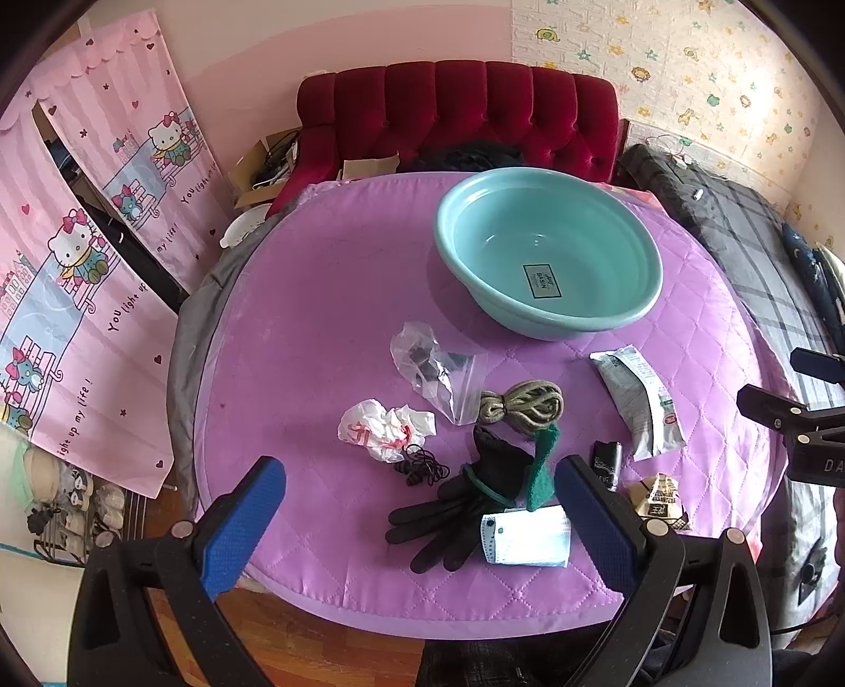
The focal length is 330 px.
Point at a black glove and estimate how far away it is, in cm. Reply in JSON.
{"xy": [449, 523], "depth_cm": 26.0}
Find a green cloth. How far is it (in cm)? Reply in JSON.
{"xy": [544, 471], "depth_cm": 24.5}
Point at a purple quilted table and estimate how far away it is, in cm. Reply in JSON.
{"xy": [317, 296], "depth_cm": 41.3}
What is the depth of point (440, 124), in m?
0.944
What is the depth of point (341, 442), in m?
0.326
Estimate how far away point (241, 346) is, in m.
0.387
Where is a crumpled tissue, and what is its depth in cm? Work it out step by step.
Position in the image: (386, 428)
Opposite edges: (341, 417), (423, 442)
Size in the image = sqrt((423 - 341)^2 + (442 - 417)^2) = 86 px
True size: about 8.0 cm
Depth = focal length * true size / size in the image = 330 * 8.0 / 86 = 30.7 cm
